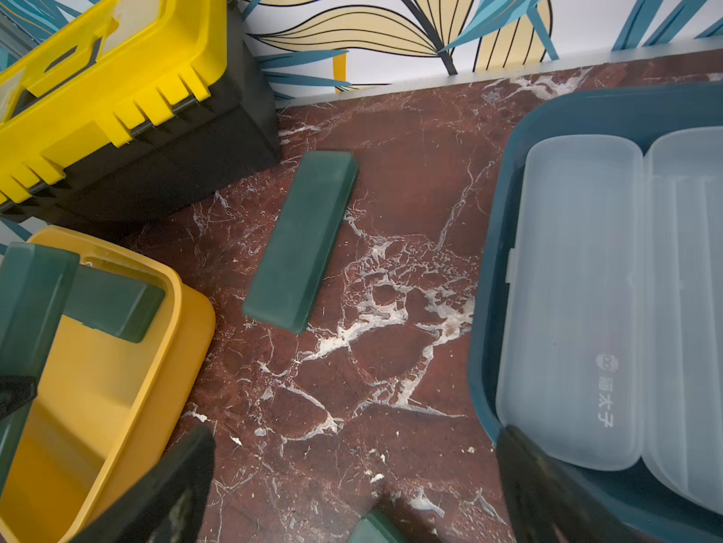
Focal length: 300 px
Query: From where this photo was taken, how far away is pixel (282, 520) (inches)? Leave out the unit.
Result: 10.3
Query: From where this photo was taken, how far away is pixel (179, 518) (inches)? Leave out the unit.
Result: 3.1
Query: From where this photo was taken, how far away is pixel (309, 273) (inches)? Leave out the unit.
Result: 12.1
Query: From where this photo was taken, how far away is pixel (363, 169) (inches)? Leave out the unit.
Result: 14.4
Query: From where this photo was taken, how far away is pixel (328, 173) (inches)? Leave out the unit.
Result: 13.6
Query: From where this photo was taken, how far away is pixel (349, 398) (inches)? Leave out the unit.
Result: 10.9
